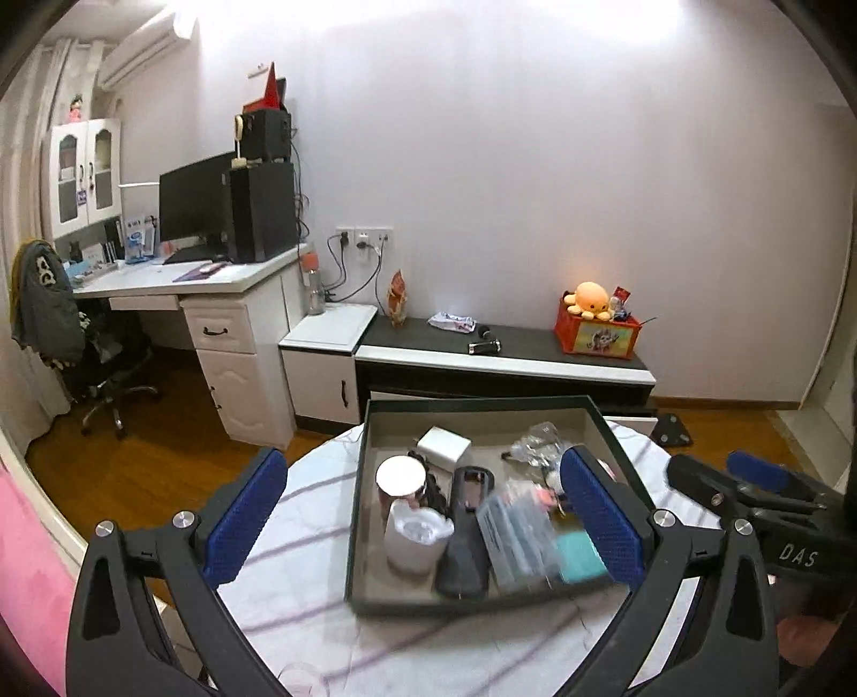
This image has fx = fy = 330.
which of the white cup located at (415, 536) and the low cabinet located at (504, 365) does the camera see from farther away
The more distant is the low cabinet.
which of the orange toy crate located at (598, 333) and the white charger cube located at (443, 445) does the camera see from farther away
The more distant is the orange toy crate.
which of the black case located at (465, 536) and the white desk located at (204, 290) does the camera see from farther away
The more distant is the white desk.
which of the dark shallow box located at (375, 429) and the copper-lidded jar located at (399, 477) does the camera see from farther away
The more distant is the dark shallow box.
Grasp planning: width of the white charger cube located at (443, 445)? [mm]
About 49 mm, judging by the image.
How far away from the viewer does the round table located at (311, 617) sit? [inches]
Somewhere near 7.7 in.
